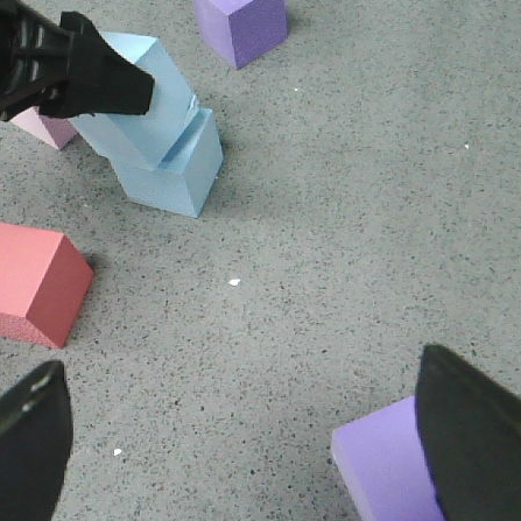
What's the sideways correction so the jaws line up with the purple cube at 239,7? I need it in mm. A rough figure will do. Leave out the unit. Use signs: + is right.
-5
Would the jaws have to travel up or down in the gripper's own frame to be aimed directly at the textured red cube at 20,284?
down
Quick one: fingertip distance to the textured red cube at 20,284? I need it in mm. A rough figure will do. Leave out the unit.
287
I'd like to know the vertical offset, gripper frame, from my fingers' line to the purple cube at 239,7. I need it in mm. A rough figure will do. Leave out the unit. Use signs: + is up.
+83
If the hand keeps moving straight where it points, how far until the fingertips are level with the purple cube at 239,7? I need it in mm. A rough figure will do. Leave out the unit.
415
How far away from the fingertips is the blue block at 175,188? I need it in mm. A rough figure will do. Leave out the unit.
313
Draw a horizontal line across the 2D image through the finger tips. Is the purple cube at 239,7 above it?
yes
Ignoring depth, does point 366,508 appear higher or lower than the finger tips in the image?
lower
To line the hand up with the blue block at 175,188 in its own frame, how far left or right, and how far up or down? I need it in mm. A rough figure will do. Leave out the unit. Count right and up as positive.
[-51, -41]
